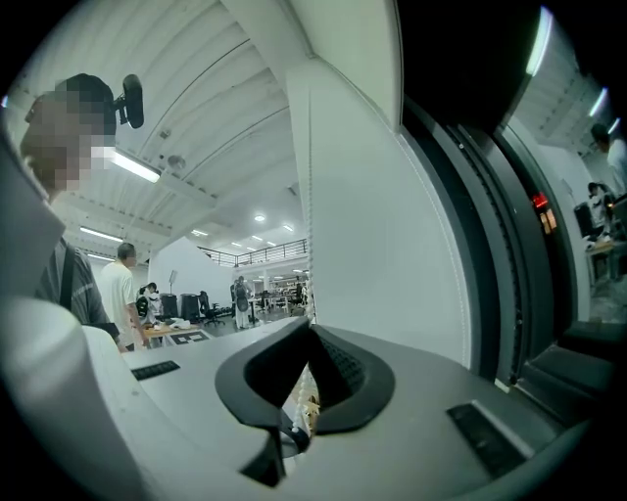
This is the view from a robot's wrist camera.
Q: distance camera the spot at pixel (292,252)
A: 4.37 m.
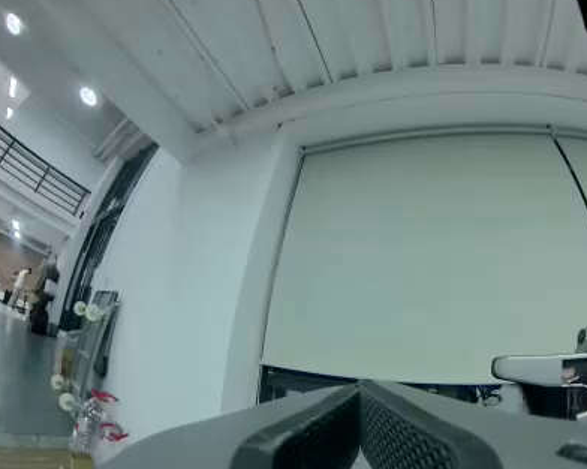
Q: distance camera the spot at pixel (279,167)
A: 1.36 m.
